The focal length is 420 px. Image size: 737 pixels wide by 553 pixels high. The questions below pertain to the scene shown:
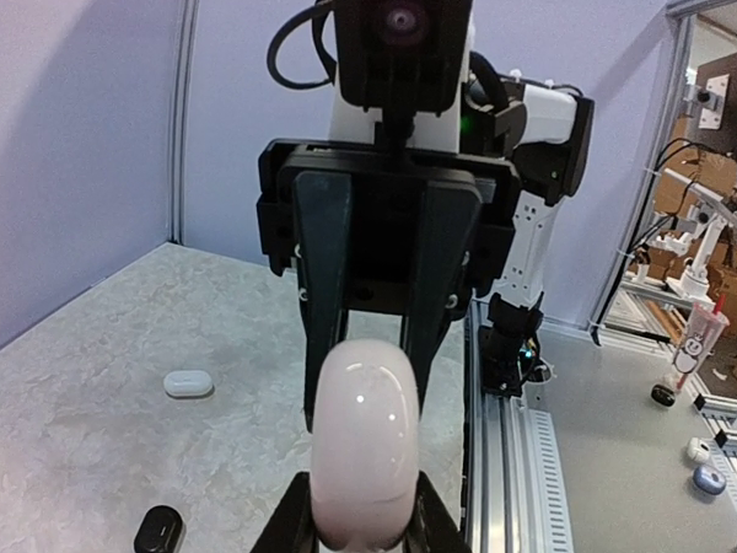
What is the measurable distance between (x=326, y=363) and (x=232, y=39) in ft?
3.01

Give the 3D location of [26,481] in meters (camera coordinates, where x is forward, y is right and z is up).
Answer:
(0.318, -0.379, -0.229)

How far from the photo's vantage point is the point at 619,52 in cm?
63.4

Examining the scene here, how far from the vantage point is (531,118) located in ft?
1.06

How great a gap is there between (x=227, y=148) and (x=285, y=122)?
0.510ft

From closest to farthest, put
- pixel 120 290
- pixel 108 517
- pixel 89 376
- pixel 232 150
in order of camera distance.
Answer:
pixel 108 517
pixel 89 376
pixel 120 290
pixel 232 150

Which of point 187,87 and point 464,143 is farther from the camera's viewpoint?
point 187,87

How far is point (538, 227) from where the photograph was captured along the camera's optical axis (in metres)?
0.53

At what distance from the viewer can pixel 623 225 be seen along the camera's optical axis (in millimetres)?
767

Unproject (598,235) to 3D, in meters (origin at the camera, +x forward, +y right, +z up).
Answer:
(0.789, 0.484, 0.086)

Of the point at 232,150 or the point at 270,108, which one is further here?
the point at 232,150

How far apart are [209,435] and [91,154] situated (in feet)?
1.81

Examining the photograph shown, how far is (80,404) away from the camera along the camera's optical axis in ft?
1.45

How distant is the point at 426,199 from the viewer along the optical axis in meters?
0.13

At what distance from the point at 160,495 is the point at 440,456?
0.34 metres

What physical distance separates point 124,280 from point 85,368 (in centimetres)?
27.6

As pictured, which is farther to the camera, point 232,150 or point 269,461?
point 232,150

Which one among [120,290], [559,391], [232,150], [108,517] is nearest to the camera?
[108,517]

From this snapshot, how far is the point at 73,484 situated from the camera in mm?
340

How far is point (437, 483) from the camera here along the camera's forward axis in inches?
17.94

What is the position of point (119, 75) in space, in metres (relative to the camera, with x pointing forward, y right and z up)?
(0.637, -0.472, 0.383)

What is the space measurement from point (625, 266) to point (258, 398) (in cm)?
76.1

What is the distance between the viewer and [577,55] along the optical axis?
0.66 metres
